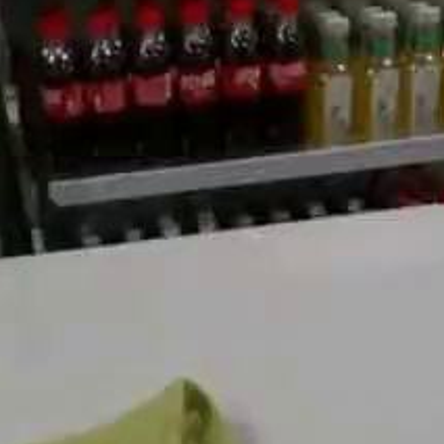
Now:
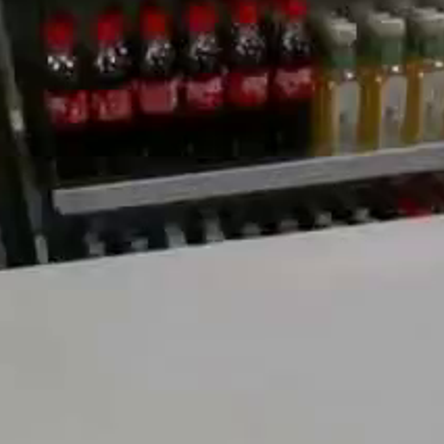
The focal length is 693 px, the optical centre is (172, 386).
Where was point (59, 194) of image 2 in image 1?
[55, 186]
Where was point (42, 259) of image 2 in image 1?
[38, 249]
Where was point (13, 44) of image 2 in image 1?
[8, 38]
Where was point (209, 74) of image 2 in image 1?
[203, 66]
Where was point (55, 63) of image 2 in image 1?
[50, 56]
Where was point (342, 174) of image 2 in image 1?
[335, 166]
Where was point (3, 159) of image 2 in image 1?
out of view
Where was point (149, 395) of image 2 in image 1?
[146, 377]
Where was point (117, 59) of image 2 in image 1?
[112, 52]
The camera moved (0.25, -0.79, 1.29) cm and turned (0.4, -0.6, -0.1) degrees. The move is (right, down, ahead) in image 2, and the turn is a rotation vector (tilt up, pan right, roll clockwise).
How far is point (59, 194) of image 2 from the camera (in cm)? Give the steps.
Same point in image 1: (55, 186)
Lens distortion: small
Corrected for the turn = (55, 186) rotated by (-0.4, 0.6, 0.1) degrees = (63, 191)
Disparity in x = 63 − 59 = 4 px, too small to triangulate
Estimated depth ≈ 110.4 cm
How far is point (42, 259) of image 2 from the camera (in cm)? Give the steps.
Same point in image 1: (38, 249)
Lens distortion: small
Corrected for the turn = (38, 249) rotated by (-0.4, 0.6, 0.1) degrees = (46, 254)
Disparity in y = 254 − 259 = -5 px, too small to triangulate
Estimated depth ≈ 108.6 cm
